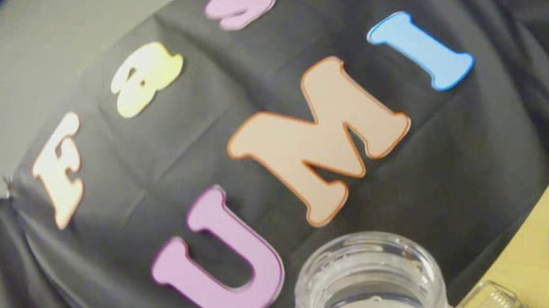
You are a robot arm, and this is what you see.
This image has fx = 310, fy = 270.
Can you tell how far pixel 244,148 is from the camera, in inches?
Looks like 29.3 inches.
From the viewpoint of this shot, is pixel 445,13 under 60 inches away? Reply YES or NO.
YES
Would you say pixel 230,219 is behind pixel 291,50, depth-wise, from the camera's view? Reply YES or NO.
NO
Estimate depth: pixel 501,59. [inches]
Depth: 27.4 inches.
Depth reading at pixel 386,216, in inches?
Estimated at 25.1 inches.
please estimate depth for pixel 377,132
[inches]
Its depth is about 27.7 inches.
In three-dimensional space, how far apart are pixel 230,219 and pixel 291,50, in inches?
20.8 inches
